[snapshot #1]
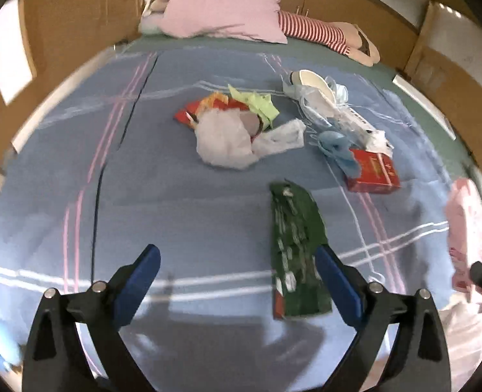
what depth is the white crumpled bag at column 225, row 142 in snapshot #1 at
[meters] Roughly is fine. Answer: About 0.19 m.
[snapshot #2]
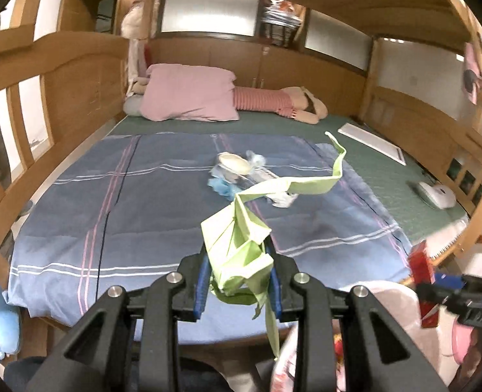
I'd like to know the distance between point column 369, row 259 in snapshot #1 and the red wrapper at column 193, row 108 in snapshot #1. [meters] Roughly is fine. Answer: The distance is about 0.29 m.
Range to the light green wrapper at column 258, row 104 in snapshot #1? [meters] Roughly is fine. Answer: Depth: 0.22 m.
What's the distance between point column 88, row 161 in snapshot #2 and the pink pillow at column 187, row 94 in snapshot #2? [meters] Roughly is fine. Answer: Close to 0.58 m.
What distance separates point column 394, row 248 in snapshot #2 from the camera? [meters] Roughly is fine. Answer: Approximately 0.38 m.
